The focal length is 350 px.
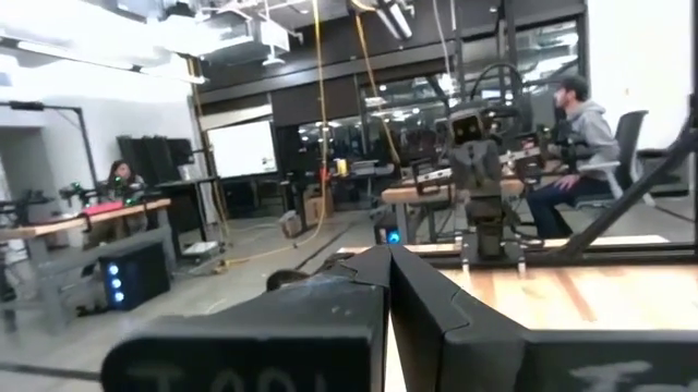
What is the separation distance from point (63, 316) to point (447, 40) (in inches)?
188.98

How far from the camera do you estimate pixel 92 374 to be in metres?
2.018

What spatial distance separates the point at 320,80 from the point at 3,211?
3.473 meters

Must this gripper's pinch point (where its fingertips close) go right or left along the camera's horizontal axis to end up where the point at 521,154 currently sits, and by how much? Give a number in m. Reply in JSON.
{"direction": "right", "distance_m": 0.231}

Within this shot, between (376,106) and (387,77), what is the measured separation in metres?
0.386

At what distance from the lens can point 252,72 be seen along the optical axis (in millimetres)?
4892

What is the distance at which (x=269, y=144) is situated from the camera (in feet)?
15.542

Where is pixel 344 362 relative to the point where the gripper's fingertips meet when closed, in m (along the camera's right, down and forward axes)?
(-0.011, -0.003, -0.074)

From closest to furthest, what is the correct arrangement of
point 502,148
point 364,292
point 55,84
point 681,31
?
point 364,292
point 502,148
point 681,31
point 55,84

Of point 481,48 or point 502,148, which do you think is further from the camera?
point 481,48

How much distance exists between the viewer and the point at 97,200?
325.5 centimetres

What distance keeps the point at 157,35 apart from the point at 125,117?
1123mm

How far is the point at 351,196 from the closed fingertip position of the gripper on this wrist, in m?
4.813

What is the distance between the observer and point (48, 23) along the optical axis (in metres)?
3.324

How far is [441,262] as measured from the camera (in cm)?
77.1

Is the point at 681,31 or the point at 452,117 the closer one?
the point at 452,117

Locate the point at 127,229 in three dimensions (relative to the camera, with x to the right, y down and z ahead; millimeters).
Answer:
(-2134, 282, 3316)

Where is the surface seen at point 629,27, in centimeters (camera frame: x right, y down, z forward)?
(279.3, -173.3, 352.3)

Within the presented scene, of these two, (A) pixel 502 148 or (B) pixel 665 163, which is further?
(B) pixel 665 163

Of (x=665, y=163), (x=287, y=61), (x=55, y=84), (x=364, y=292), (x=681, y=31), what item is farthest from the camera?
(x=287, y=61)

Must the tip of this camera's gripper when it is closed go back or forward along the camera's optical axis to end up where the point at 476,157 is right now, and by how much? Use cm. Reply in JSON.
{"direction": "forward", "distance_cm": 38.2}

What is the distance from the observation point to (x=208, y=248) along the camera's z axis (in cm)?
385.7

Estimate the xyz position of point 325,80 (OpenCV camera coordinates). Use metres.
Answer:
(-0.362, -1.597, 4.711)

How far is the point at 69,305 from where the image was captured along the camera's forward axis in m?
2.901

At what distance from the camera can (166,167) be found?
4076 millimetres

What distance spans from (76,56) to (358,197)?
3578 mm

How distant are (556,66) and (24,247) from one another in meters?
5.394
